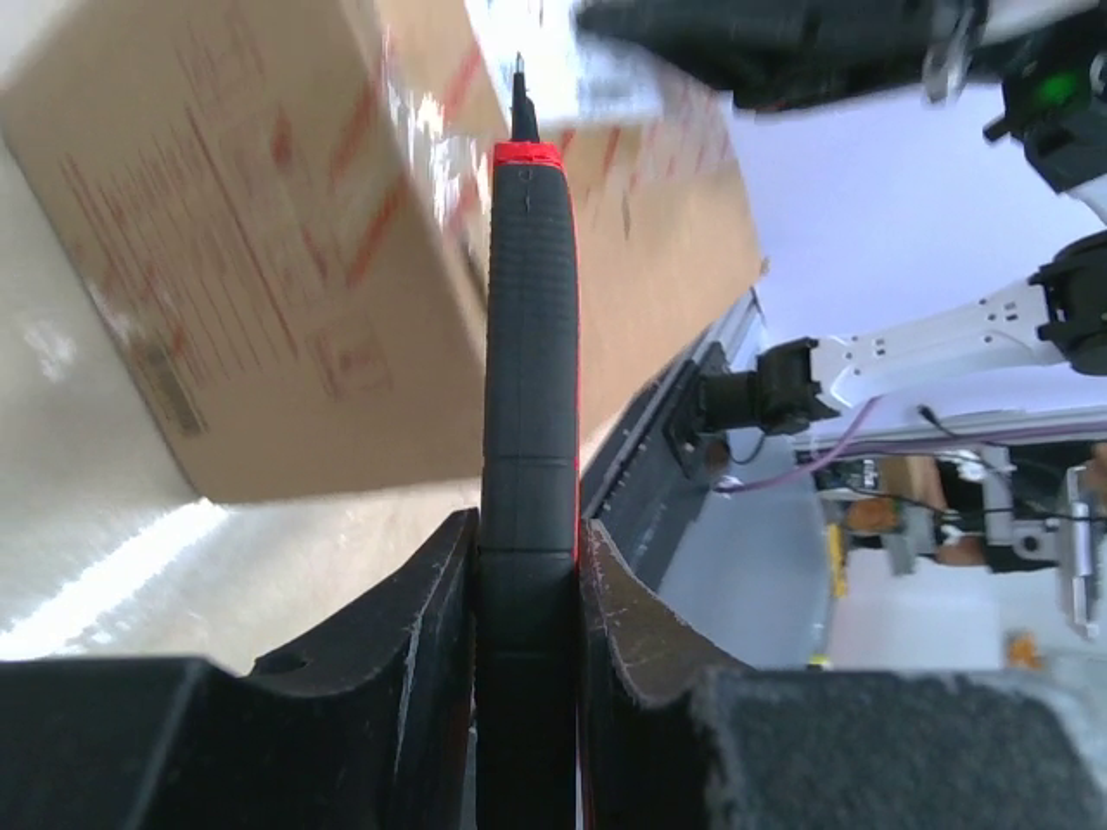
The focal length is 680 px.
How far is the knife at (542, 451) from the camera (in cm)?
12.2
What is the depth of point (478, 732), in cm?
11.2
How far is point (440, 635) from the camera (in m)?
0.09
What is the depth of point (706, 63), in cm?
26.6
